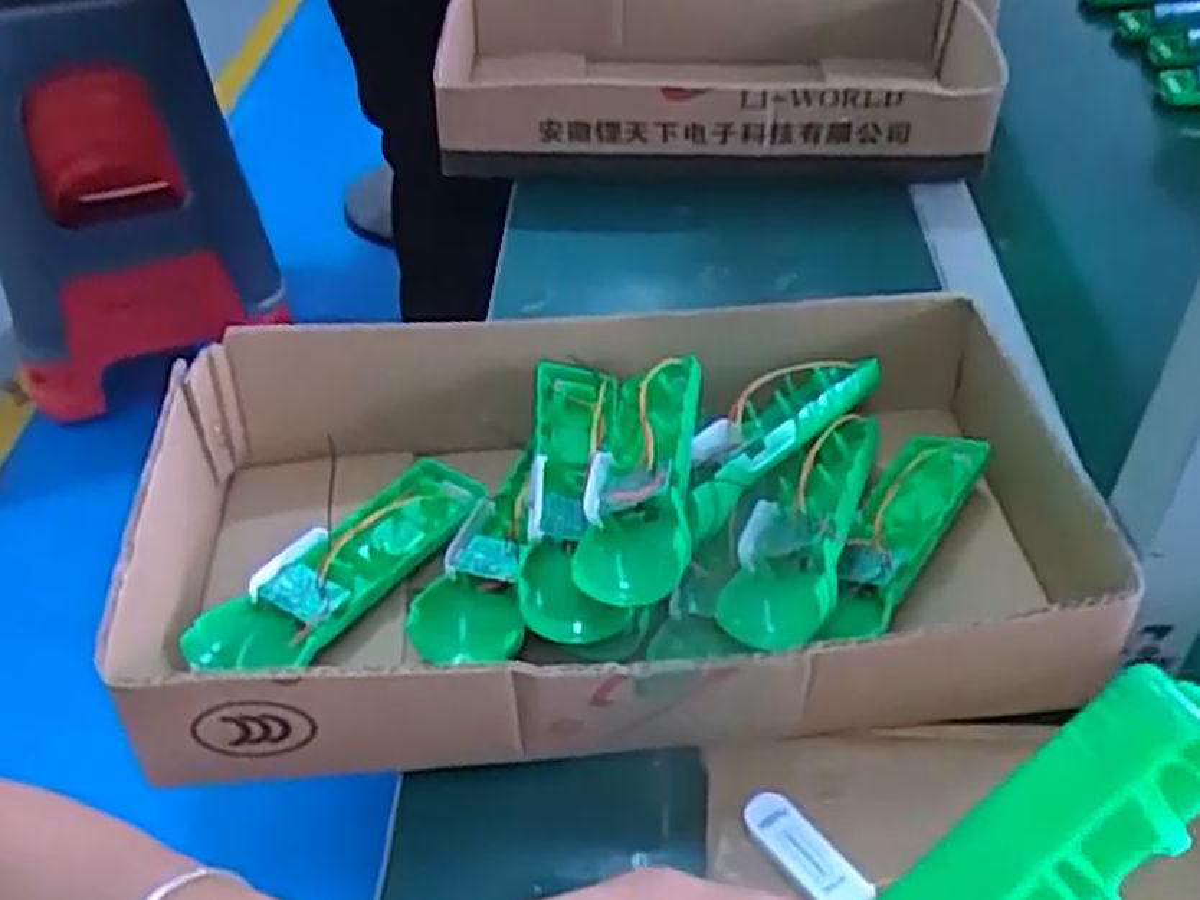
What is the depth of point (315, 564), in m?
0.516
